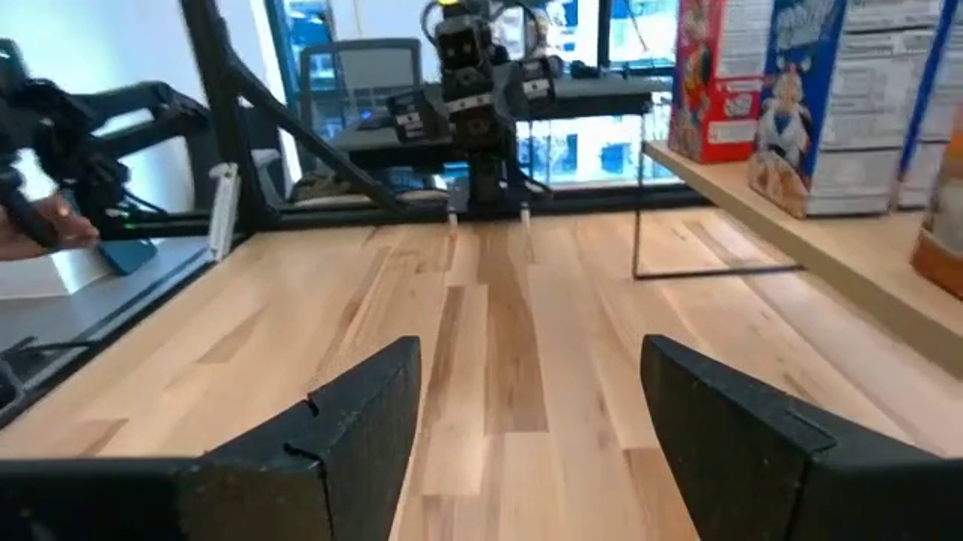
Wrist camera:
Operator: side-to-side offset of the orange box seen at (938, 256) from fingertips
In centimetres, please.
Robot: Something like 15.0 centimetres right.
